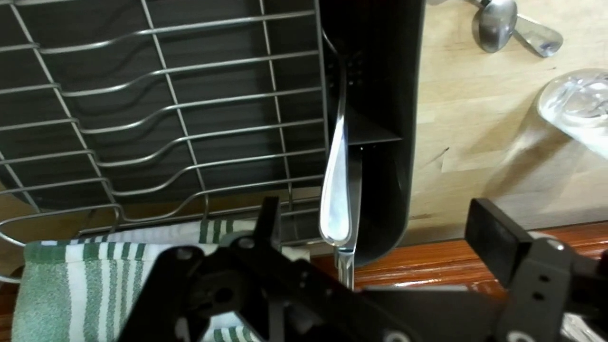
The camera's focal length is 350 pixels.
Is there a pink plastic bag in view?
nope
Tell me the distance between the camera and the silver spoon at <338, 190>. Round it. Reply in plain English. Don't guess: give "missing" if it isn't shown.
The depth of the silver spoon at <338, 190> is 21 centimetres.
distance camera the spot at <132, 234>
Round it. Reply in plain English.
From where the picture was taken, the spot at <132, 234> is about 30 centimetres away.
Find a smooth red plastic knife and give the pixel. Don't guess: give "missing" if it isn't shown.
missing
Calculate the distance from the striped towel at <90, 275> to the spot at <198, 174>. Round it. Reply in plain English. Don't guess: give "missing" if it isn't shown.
The striped towel at <90, 275> and the spot at <198, 174> sit about 12 centimetres from each other.
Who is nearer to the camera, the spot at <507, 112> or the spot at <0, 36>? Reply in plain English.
Between the spot at <0, 36> and the spot at <507, 112>, the nearer to the camera turns out to be the spot at <0, 36>.
